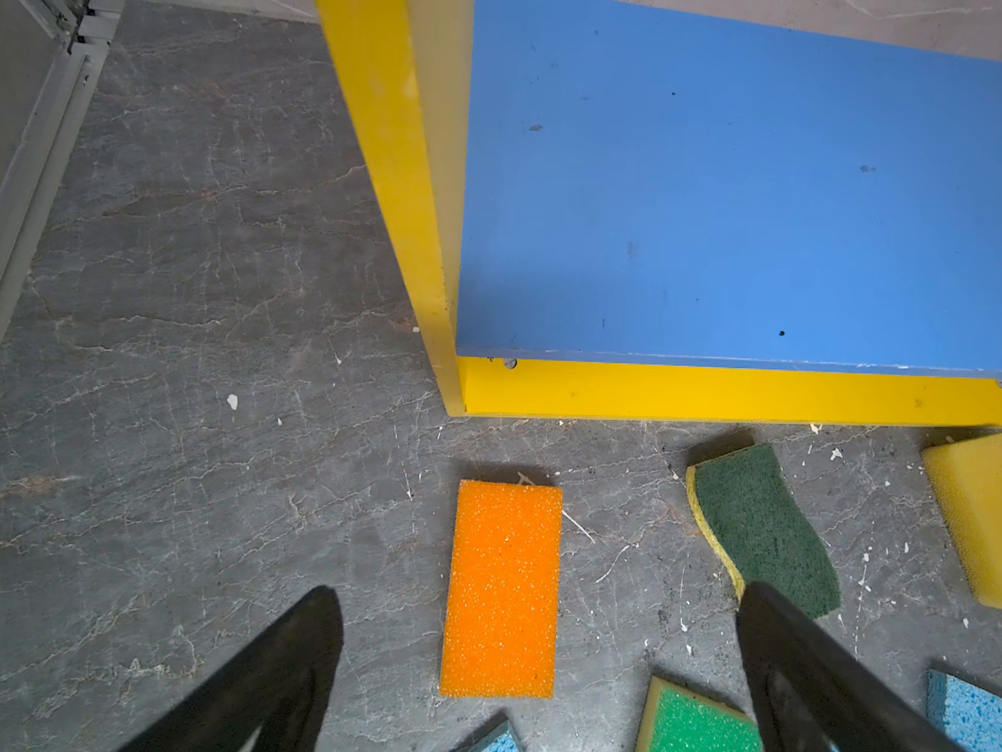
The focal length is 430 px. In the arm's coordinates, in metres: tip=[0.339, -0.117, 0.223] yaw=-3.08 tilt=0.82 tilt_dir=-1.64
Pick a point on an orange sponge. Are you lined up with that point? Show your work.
Orange sponge: at (498, 659)
Where the gripper would land if lowered straight down: (500, 563)
Error right in the image ≈ 0.000 m
Error up in the image ≈ -0.049 m
Image right, in the arm's axes = (cos(yaw), sin(yaw)) = (cos(-3.08), sin(-3.08)) = (-0.998, -0.062)
Image up, in the arm's axes = (-sin(yaw), cos(yaw)) = (0.062, -0.998)
Move = error right × image right + error up × image up = 0.000 × (-0.998, -0.062) + (-0.049) × (0.062, -0.998) = (-0.003, 0.049) m
Target = tip + move = (0.339, -0.117) + (-0.003, 0.049) = (0.336, -0.068) m
Distance to move = √((-0.003)² + 0.049²) = 0.049 m
Lined up (within 0.02 m)? 0.049 ≥ 0.02, so no
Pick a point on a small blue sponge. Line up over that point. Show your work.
Small blue sponge: at (992, 727)
Where the gripper would land if lowered straight down: (500, 563)
Error right in the image ≈ 0.333 m
Error up in the image ≈ -0.099 m
Image right, in the arm's axes = (cos(yaw), sin(yaw)) = (cos(-3.08), sin(-3.08)) = (-0.998, -0.062)
Image up, in the arm's axes = (-sin(yaw), cos(yaw)) = (0.062, -0.998)
Move = error right × image right + error up × image up = 0.333 × (-0.998, -0.062) + (-0.099) × (0.062, -0.998) = (-0.338, 0.078) m
Target = tip + move = (0.339, -0.117) + (-0.338, 0.078) = (0.001, -0.039) m
Distance to move = √((-0.338)² + 0.078²) = 0.347 m
Lined up before the move (within 0.02 m)? 0.347 ≥ 0.02, so no
